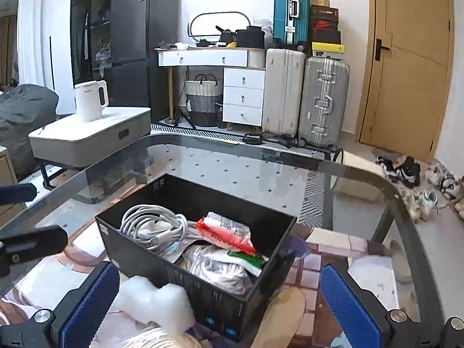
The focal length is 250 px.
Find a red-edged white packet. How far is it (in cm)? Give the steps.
Location: (223, 232)
Opposite edges: (197, 222), (252, 244)
Span in the image = √((252 − 197)² + (244 − 222)²) = 59 px
Real span ≈ 5.9 cm
Depth = focal length × real span ÷ span in the image = 250 × 5.9 ÷ 59 = 25.0 cm
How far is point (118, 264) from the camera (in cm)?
25.2
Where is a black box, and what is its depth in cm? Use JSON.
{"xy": [318, 12], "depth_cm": 141.7}
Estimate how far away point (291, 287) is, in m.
0.26
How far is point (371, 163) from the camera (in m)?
1.14
